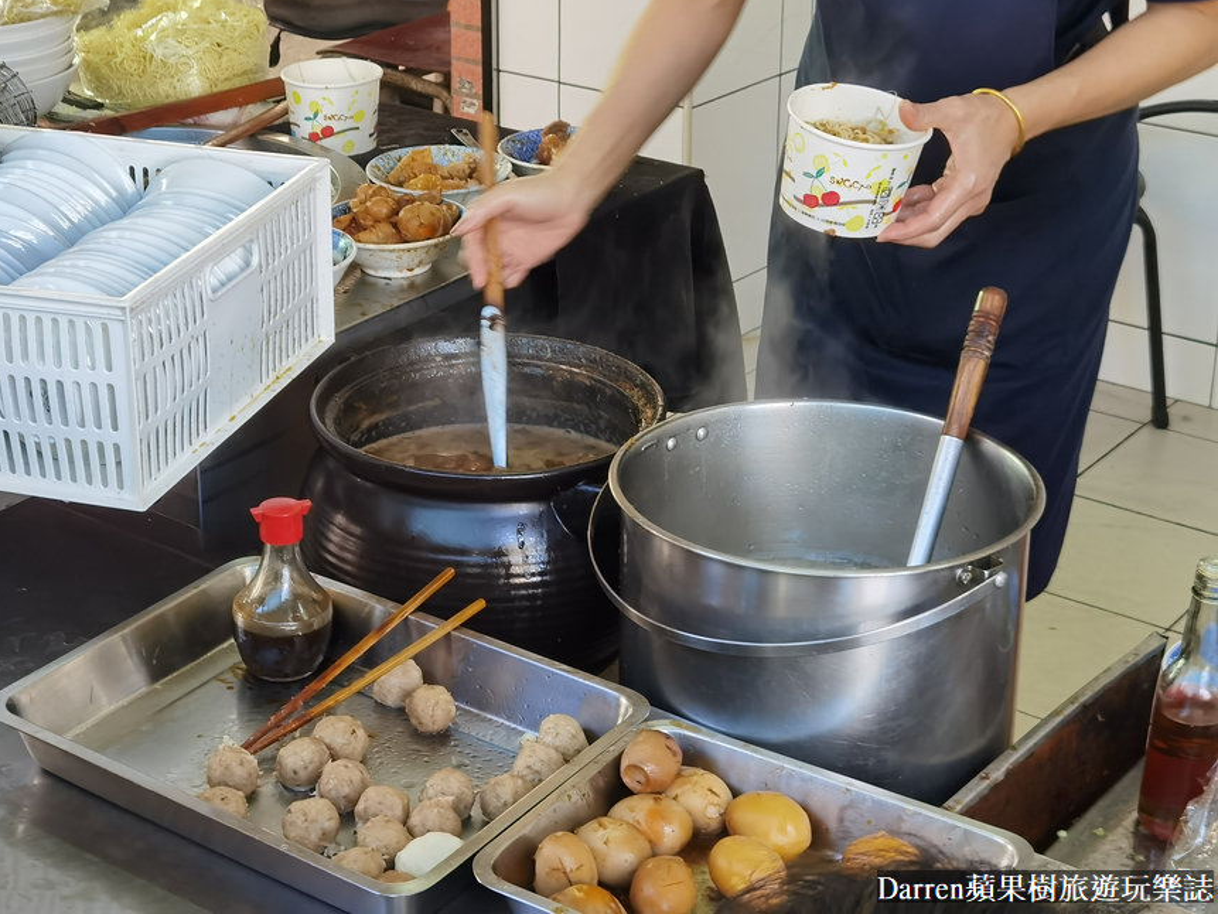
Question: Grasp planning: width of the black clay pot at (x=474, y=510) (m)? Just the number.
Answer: 0.23

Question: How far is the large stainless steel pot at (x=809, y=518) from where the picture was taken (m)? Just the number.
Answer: 1.89

